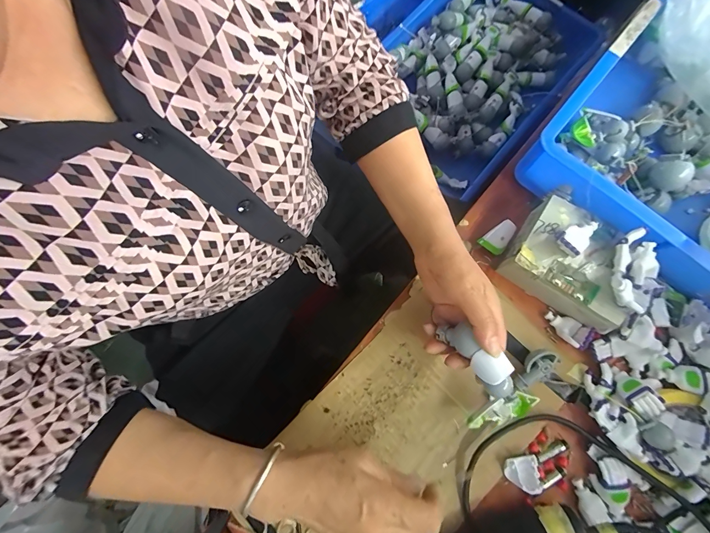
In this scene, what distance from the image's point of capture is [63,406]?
0.255 meters

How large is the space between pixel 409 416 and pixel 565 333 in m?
0.195

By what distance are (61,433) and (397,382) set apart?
293mm

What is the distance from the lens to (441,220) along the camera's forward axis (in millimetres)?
322

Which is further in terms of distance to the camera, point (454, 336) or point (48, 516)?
point (48, 516)

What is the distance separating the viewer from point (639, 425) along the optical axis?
12.90 inches

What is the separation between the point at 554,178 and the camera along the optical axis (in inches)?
14.66

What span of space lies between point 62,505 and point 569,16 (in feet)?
4.502

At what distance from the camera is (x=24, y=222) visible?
5.81 inches

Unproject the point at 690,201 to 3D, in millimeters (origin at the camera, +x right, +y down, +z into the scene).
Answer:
(415, -80, 408)

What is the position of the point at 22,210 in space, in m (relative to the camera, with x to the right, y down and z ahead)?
(-0.145, -0.024, 0.144)

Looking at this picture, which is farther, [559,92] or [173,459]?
[559,92]

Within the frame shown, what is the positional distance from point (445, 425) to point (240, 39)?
0.374 m

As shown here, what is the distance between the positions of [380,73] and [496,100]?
1.686ft

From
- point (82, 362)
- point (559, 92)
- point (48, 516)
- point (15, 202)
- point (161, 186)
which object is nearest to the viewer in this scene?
point (15, 202)

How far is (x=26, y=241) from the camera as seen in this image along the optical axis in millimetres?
155

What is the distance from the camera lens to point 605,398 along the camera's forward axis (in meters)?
0.343

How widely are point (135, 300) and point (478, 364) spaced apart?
0.888ft

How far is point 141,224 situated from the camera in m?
0.179

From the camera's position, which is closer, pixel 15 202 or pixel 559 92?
pixel 15 202

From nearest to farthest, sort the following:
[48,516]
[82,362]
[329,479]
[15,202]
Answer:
1. [15,202]
2. [329,479]
3. [82,362]
4. [48,516]

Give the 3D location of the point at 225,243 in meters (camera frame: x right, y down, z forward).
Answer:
(-0.088, -0.016, 0.225)

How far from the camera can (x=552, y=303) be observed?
0.375 meters
